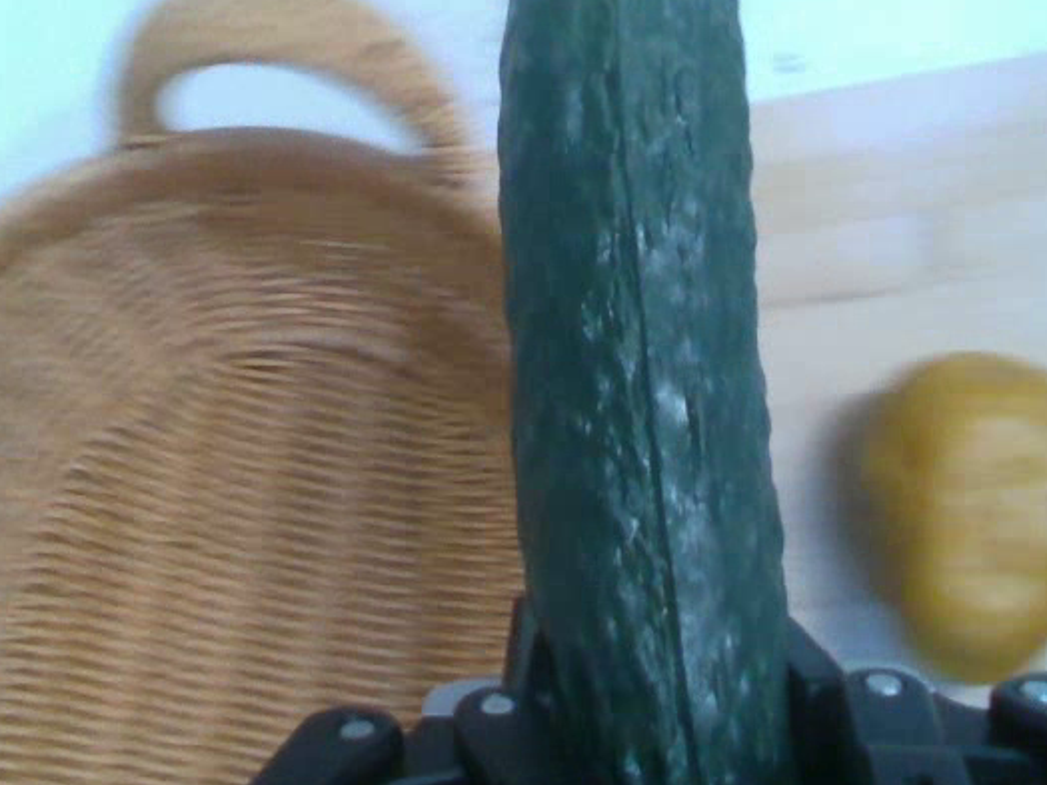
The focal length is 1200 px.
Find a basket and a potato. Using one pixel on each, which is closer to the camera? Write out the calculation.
Basket: at (140, 640), depth ≈ 39.4 cm
Potato: at (968, 514), depth ≈ 33.0 cm
Depths: 33.0 < 39.4
Closer: potato
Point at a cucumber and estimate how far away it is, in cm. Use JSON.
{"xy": [642, 438], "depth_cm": 14.1}
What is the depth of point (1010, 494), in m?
0.329
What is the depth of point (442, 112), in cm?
37.0
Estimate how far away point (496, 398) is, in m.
0.386
